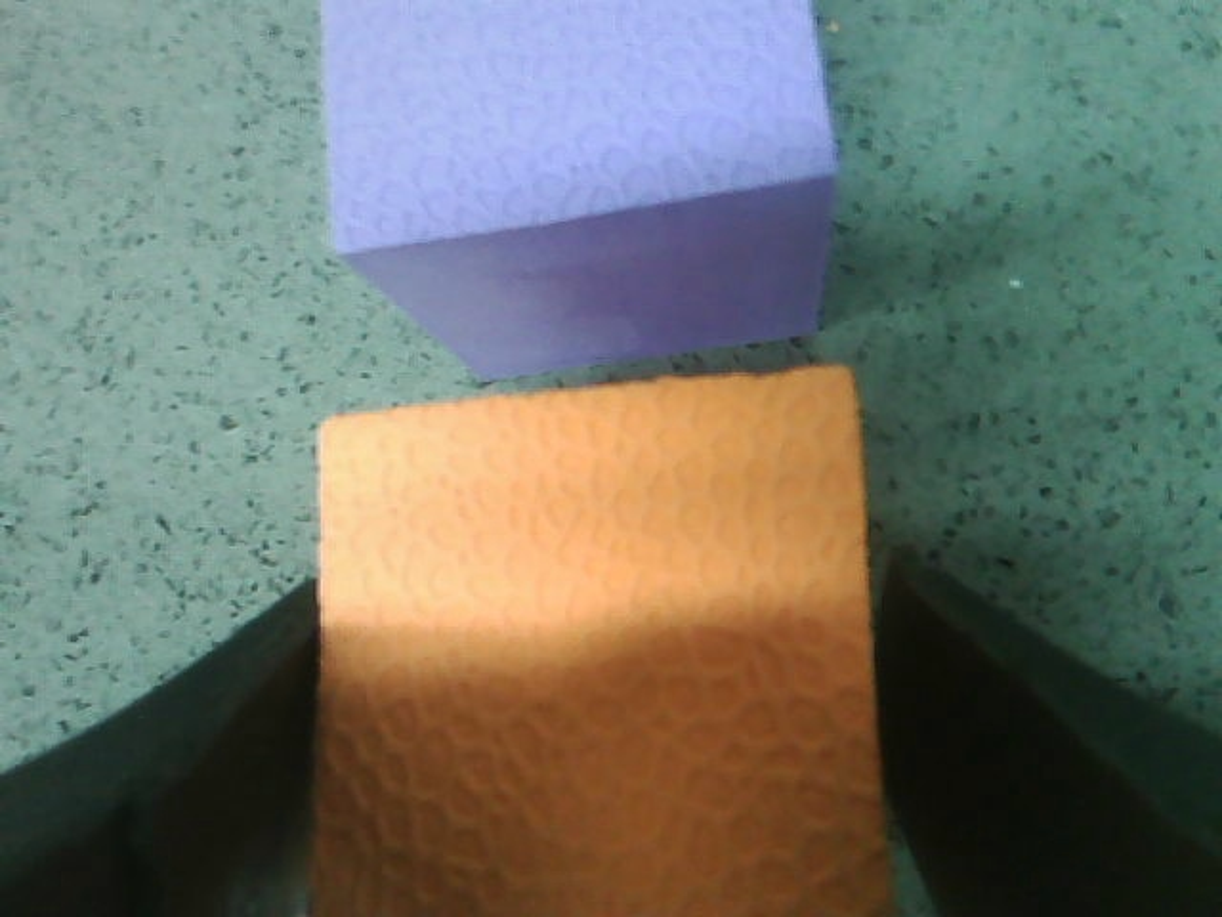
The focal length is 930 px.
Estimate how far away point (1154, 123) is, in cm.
15.8
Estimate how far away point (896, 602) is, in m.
0.110
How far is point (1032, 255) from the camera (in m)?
0.156
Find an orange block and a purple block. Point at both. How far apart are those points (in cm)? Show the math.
Orange block: pixel (596, 692), depth ~ 9.0 cm
Purple block: pixel (579, 182), depth ~ 11.0 cm
Gap in the image plane ~ 5.4 cm
Depth gap = 11.0 - 9.0 = 2.0 cm
Total distance = sqrt(gap in the image plane**2 + depth gap**2) = sqrt(5.4**2 + 2.0**2) = 5.8 cm
